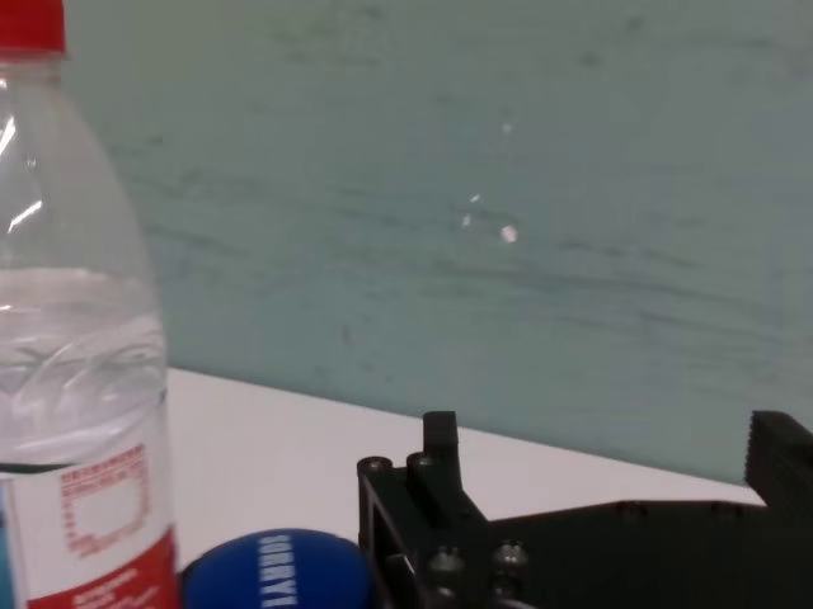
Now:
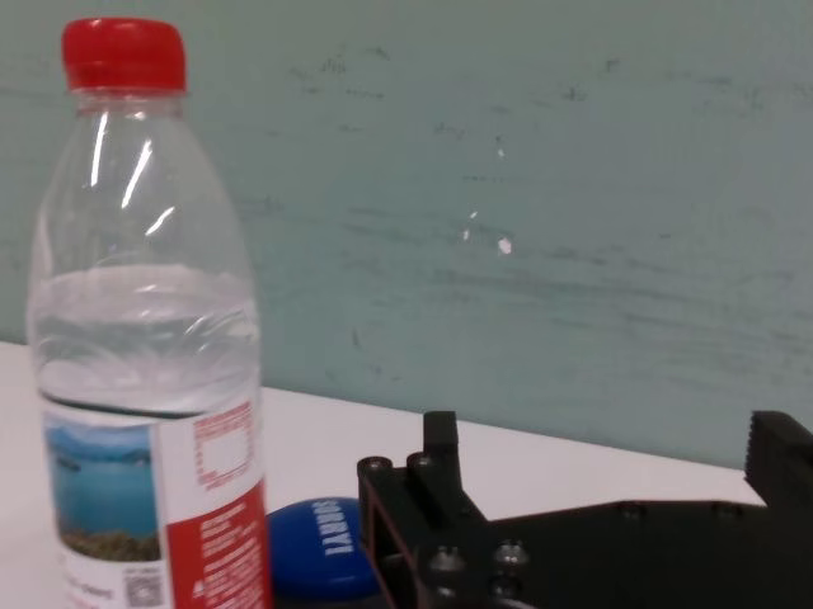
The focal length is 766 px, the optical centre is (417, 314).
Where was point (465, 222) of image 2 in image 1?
[466, 207]
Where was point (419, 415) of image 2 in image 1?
[418, 418]
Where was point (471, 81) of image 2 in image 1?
[472, 47]
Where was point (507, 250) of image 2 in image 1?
[511, 239]
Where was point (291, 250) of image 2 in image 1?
[277, 236]
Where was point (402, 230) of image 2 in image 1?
[395, 215]
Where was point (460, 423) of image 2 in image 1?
[460, 427]
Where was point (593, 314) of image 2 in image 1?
[607, 311]
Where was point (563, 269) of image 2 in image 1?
[573, 261]
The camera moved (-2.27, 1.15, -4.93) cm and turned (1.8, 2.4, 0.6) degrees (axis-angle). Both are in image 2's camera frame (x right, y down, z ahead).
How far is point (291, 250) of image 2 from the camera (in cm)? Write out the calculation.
Match in image 1: (277, 236)
Lens distortion: small
Without the rotation = (277, 236) rotated by (-1.8, -2.4, -0.6) degrees = (243, 261)
Parallax in x = 243 - 291 = -48 px
Pixels from centre = 243 - 417 = -174 px
Depth = (focal length × move right - pixels from centre × move ahead) / parallax = (766 × (-2.27) - (-174) × (-4.93)) / (-48) = (-1738.82 - 857.82) / (-48) = -2596.64 / (-48) = 54.1 cm
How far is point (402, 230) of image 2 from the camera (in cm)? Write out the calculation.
Match in image 1: (395, 215)
Lens distortion: small
Without the rotation = (395, 215) rotated by (-1.8, -2.4, -0.6) degrees = (362, 240)
Parallax in x = 362 - 402 = -40 px
Pixels from centre = 362 - 417 = -55 px
Depth = (focal length × move right - pixels from centre × move ahead) / parallax = (766 × (-2.27) - (-55) × (-4.93)) / (-40) = (-1738.82 - 271.15) / (-40) = -2009.97 / (-40) = 50.2 cm
